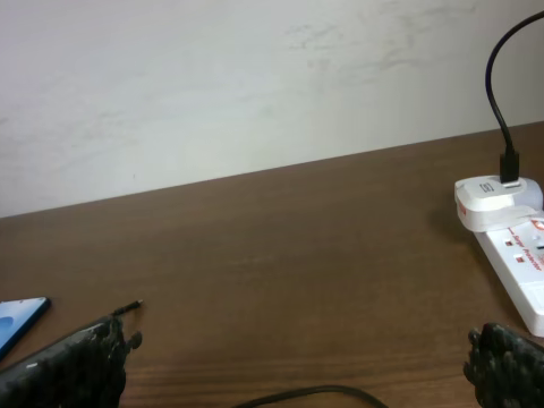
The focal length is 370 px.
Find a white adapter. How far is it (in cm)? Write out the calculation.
Position in the image: (496, 205)
Endpoints: (495, 176), (503, 228)
Span in pixels = √((503 - 495)² + (228 - 176)²) = 53 px
True span ≈ 5.0 cm
Depth = focal length × true span / span in pixels = 370 × 5.0 / 53 = 34.9 cm
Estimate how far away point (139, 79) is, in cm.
57.7
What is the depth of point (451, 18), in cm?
51.8
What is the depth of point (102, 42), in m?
0.55
